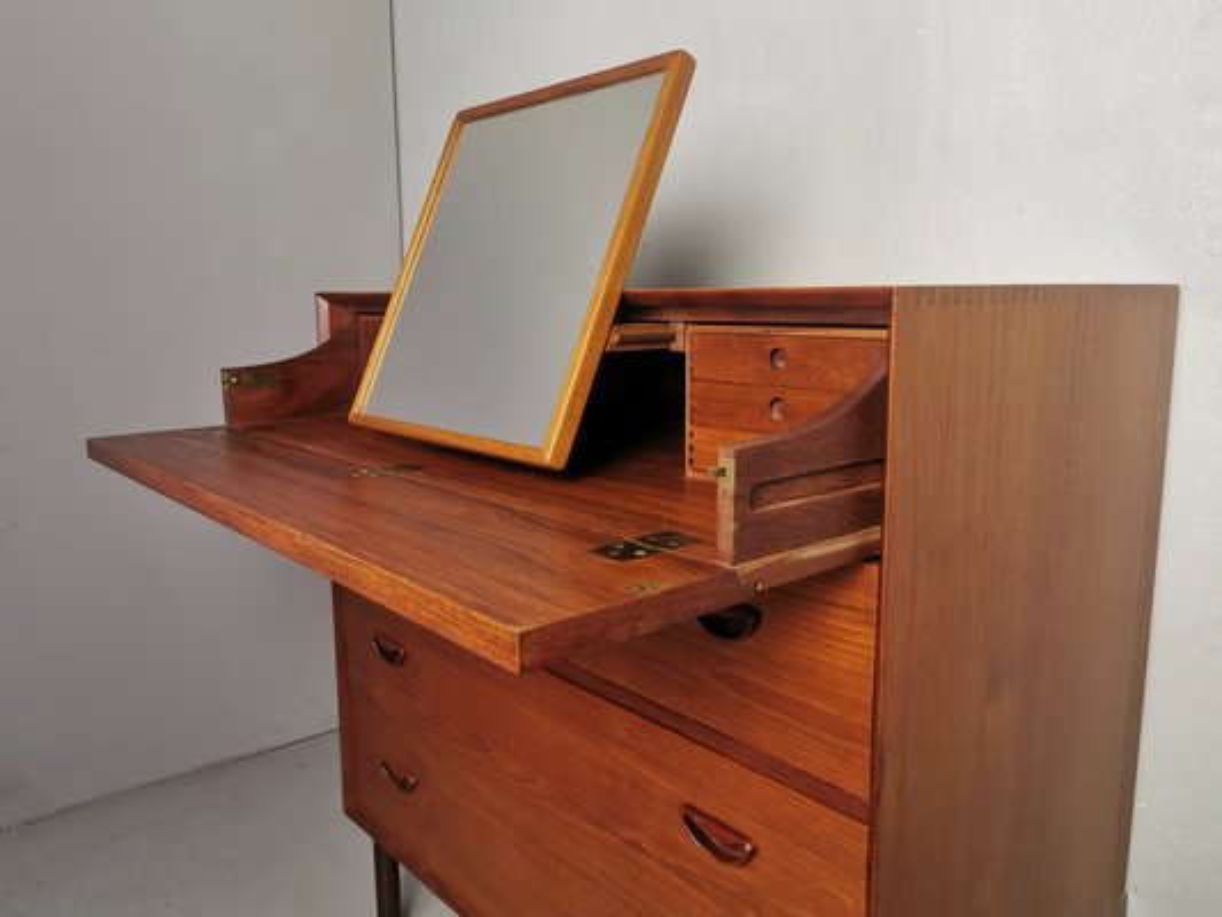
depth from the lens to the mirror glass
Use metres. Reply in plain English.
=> From the viewpoint of this photo, the mirror glass is 1.78 m away.
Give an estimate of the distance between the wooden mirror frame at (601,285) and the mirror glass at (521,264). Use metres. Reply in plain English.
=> The mirror glass at (521,264) lies at a distance from the wooden mirror frame at (601,285) of about 0.17 m.
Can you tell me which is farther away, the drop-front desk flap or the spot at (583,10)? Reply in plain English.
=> Seen from the camera, of the drop-front desk flap and the spot at (583,10) the further one is the spot at (583,10).
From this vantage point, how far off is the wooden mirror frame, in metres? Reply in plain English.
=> The wooden mirror frame is at a depth of 1.64 m.
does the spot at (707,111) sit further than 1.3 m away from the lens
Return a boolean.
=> True
